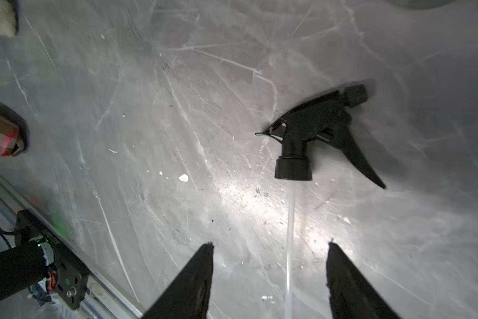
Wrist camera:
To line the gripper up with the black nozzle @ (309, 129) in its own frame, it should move 0.036 m to the right and 0.029 m up.
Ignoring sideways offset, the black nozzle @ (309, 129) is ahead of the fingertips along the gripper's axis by 0.082 m.
